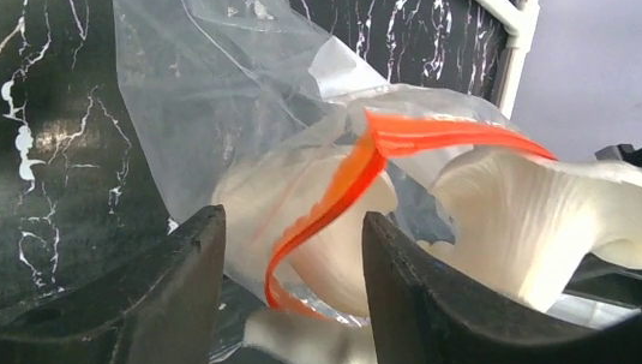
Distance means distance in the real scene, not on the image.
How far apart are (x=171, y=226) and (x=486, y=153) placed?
253 millimetres

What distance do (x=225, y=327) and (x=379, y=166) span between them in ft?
1.088

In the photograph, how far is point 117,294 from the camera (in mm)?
81

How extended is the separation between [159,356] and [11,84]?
0.220 meters

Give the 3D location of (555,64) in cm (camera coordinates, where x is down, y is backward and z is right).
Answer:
(-17.7, -78.2, 35.1)

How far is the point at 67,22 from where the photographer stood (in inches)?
10.07

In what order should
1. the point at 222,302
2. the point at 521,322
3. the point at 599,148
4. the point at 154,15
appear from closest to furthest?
the point at 521,322 → the point at 154,15 → the point at 222,302 → the point at 599,148

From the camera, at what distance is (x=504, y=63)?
2.490 ft

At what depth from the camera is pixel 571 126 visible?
782 millimetres

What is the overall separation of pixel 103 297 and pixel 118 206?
9.69 inches

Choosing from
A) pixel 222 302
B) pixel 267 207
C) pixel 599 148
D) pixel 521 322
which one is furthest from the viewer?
pixel 599 148

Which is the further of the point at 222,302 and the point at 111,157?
the point at 222,302

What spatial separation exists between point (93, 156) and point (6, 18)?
0.085 meters

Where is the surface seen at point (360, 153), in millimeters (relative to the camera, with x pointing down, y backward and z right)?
(-7, -129, 10)

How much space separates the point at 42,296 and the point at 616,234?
279 mm

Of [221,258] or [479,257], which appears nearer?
[221,258]

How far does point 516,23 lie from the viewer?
0.708 meters

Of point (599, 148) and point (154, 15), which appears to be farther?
point (599, 148)

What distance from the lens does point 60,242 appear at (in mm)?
286

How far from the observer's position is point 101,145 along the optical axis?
29.0cm

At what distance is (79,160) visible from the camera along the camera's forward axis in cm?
28.2

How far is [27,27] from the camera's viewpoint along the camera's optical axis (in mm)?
241

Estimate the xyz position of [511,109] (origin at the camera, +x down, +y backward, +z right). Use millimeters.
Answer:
(-107, -773, 281)
